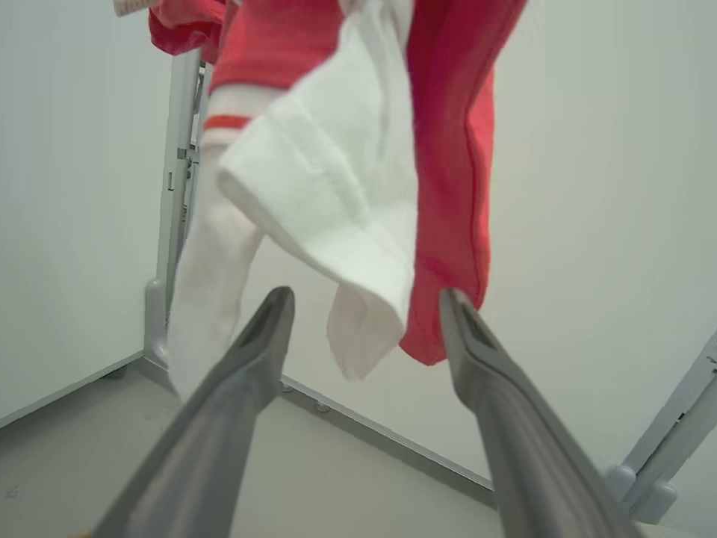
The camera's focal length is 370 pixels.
Input: The spot at <432, 483> closer than 60 cm to the lens? Return a boolean.
Output: false
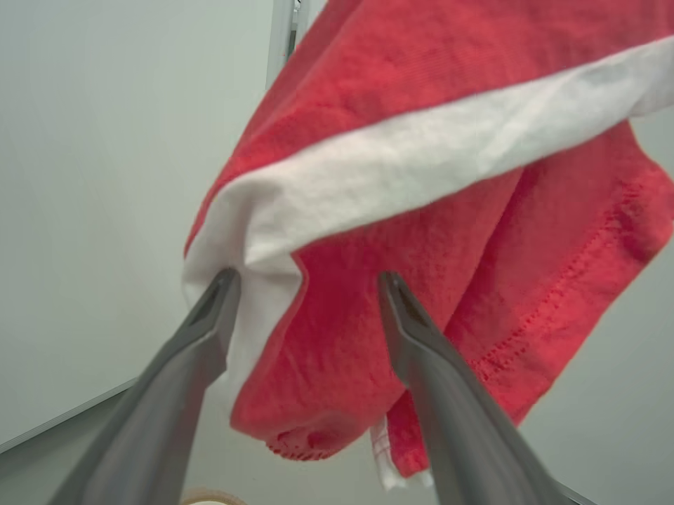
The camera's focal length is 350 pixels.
Input: The spot at <27, 87> closer than 53 cm to the lens? Return a boolean.
Output: true
